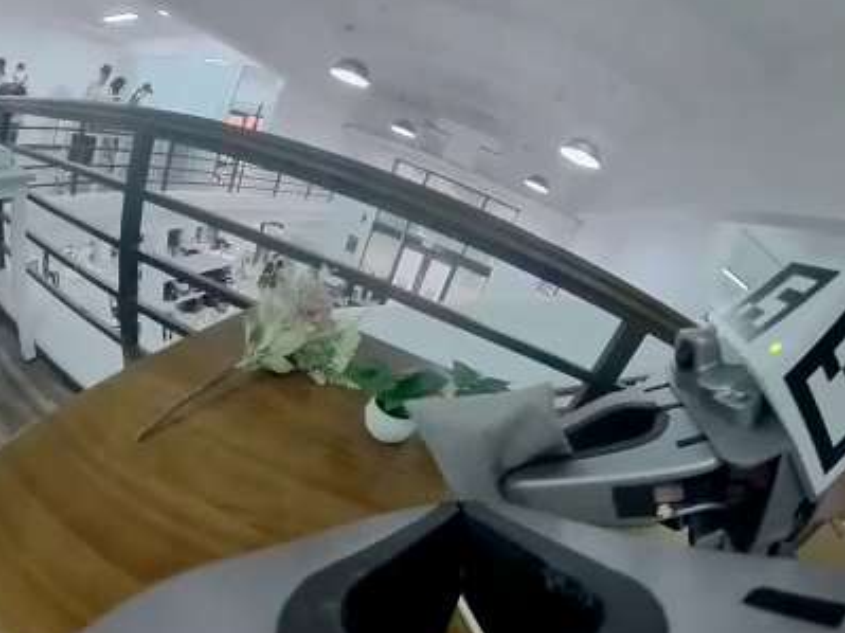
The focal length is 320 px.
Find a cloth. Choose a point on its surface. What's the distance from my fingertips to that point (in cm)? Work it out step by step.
Where the fingertips would meet: pixel (479, 497), depth ≈ 11.0 cm
Cloth: pixel (475, 441), depth ≈ 15.1 cm
Ahead = object depth - fingertip depth = 15.1 - 11.0 = 4.1 cm
Right of the fingertips ≈ 0.1 cm
Down from the fingertips ≈ -0.9 cm
Total distance = √(ahead² + right² + down²) = √(4.1² + 0.1² + (-0.9)²) = 4.2 cm
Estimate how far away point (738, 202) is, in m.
2.19
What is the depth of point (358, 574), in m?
0.06
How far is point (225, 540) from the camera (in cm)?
18.9
